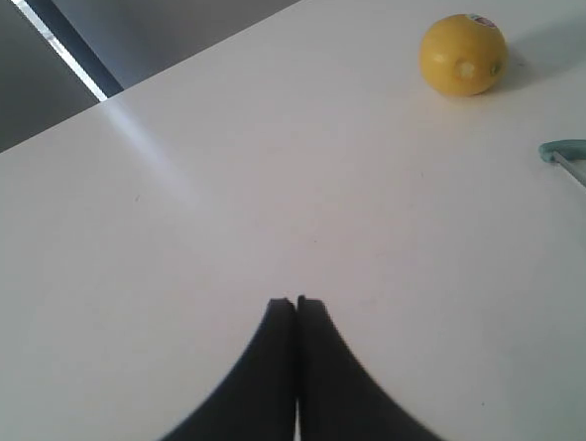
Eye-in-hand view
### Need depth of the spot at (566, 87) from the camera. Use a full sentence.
From the lens, the spot at (566, 87) is about 33.2 cm away.

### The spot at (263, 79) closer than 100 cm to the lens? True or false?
true

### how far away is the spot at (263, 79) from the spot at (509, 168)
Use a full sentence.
A straight line from the spot at (509, 168) to the spot at (263, 79) would be 31.8 cm long.

